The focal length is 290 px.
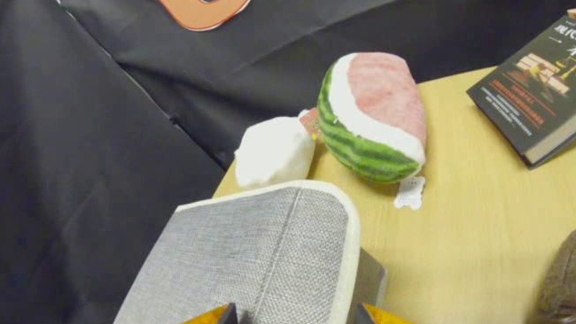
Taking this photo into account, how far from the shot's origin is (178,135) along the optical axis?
0.967m

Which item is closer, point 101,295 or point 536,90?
point 536,90

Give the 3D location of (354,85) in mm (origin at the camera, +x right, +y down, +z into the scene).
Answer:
(86, -119, 364)

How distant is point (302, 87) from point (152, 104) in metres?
0.546

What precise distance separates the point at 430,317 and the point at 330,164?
0.349m

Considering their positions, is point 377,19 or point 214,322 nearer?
point 214,322

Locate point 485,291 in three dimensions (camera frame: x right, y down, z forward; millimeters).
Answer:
(186, 137, 194)

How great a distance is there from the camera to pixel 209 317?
114 millimetres

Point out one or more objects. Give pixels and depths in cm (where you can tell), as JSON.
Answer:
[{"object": "dark book", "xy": [554, 88]}, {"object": "watermelon-slice plush", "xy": [372, 115], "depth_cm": 32.7}, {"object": "wooden table", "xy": [483, 217], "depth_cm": 25.9}]

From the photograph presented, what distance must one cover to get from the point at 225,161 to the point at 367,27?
2.383ft

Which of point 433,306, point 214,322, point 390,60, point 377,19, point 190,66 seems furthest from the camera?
point 190,66

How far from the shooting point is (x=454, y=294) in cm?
21.3

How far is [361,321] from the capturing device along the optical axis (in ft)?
0.393

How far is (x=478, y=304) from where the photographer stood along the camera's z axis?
18.8 centimetres

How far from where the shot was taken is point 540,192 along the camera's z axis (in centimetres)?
22.7

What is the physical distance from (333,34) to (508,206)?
55.8cm

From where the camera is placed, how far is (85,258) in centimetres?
71.7

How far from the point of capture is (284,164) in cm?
43.9
